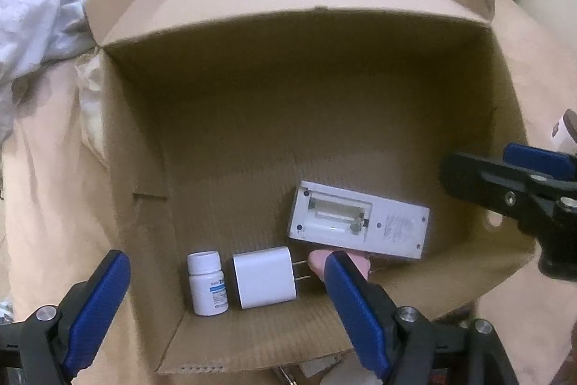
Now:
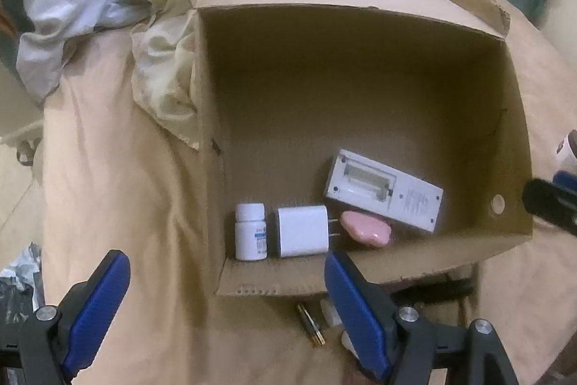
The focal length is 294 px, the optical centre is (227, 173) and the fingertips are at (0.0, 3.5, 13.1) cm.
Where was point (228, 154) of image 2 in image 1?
[175, 197]
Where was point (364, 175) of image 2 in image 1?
[333, 207]
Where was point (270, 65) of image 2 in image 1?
[214, 89]
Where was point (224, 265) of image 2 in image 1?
[180, 323]
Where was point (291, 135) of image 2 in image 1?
[244, 167]
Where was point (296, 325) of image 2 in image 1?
[267, 378]
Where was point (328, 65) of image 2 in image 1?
[284, 79]
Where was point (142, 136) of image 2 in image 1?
[91, 180]
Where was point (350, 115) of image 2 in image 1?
[313, 135]
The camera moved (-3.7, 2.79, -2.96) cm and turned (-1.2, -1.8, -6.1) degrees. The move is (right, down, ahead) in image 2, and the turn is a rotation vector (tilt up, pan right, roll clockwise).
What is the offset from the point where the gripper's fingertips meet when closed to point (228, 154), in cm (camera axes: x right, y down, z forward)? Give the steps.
Match in image 1: (175, 197)
Lens distortion: small
With the camera's turn undone = (175, 197) rotated by (1.2, 1.8, 6.1) degrees = (183, 186)
Parallax in x = 183 - 228 = -45 px
Pixels from centre = 183 - 227 = -44 px
Depth = (focal length · move right - pixels from centre · move ahead) / parallax = (294 · (-3.7) - (-44) · (-2.96)) / (-45) = (-1087.8 - 130.24) / (-45) = -1218.04 / (-45) = 27.1 cm
Right of the camera = (x - centre x) · depth / focal length = (228 - 227) · 27.1 / 294 = 0.1 cm
Down from the camera = (y - centre y) · depth / focal length = (154 - 173) · 27.1 / 294 = -1.8 cm
Offset = (right, down, depth) - fingertips = (0.1, -1.8, 27.1) - (0.0, 3.5, 13.1) = (0.1, -5.3, 14.0) cm
Between the fingers? no
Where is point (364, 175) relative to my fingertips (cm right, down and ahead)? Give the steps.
Match in image 1: (333, 207)
Lens distortion: small
With the camera's turn undone = (333, 207) rotated by (1.2, 1.8, 6.1) degrees = (339, 213)
Parallax in y = 213 - 175 = 38 px
Pixels from centre = 213 - 173 = 40 px
Depth = (focal length · move down - pixels from centre · move ahead) / parallax = (294 · 2.79 - 40 · (-2.96)) / 38 = (820.26 - (-118.4)) / 38 = 938.66 / 38 = 24.7 cm
Right of the camera ≈ 12.6 cm
Down from the camera ≈ 0.2 cm
Offset = (right, down, depth) - fingertips = (12.6, 0.2, 24.7) - (0.0, 3.5, 13.1) = (12.6, -3.3, 11.6) cm
Between the fingers? no
